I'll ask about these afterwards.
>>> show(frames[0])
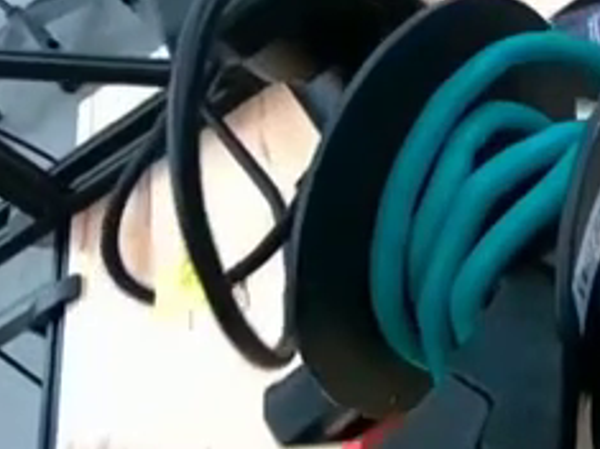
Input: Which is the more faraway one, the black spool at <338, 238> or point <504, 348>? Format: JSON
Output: {"result": "black spool at <338, 238>"}
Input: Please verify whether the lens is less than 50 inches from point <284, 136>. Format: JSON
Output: {"result": true}
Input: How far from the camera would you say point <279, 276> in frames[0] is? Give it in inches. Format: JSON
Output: {"result_in": 25.3}
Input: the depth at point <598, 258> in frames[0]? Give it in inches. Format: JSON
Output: {"result_in": 3.7}
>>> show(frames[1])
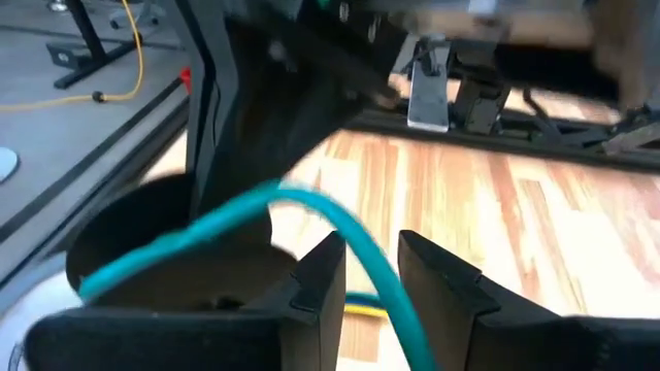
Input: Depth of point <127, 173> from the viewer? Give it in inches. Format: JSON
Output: {"result_in": 13.7}
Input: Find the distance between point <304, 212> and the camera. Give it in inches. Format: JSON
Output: {"result_in": 13.2}
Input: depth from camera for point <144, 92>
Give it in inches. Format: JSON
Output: {"result_in": 82.9}
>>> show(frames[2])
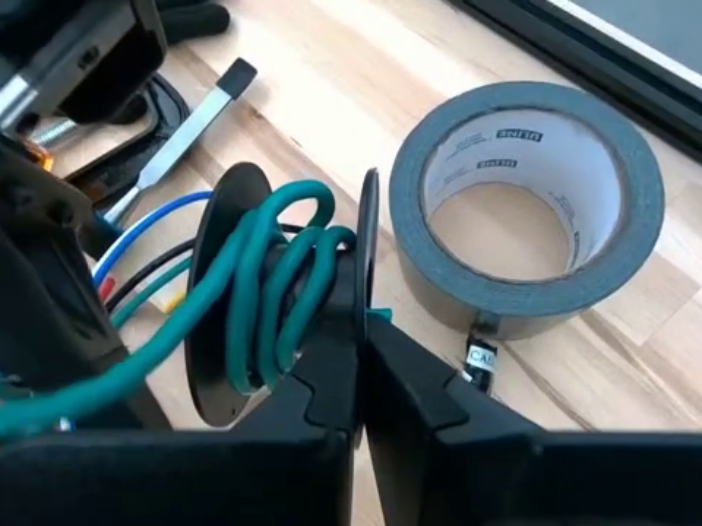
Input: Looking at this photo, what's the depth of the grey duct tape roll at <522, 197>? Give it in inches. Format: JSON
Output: {"result_in": 10.9}
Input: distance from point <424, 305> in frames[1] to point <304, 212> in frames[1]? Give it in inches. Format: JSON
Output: {"result_in": 10.3}
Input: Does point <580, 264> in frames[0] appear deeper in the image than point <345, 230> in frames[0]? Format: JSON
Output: {"result": false}
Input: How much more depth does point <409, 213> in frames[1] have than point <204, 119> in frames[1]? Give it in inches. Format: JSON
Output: {"result_in": 9.2}
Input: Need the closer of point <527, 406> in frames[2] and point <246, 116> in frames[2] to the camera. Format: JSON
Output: {"result": "point <527, 406> in frames[2]"}
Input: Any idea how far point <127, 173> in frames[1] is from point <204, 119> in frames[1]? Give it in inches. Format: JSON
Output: {"result_in": 11.8}
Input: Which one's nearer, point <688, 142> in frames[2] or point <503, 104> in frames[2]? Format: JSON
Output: {"result": "point <503, 104> in frames[2]"}
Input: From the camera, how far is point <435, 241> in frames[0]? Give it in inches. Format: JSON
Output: {"result_in": 4.6}
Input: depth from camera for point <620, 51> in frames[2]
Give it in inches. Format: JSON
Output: {"result_in": 10.7}
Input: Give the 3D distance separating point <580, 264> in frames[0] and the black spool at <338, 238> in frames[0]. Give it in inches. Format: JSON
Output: {"result_in": 1.5}
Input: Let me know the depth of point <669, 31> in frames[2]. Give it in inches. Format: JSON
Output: {"result_in": 11.8}
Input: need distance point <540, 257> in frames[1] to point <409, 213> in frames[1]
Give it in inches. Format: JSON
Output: {"result_in": 4.9}
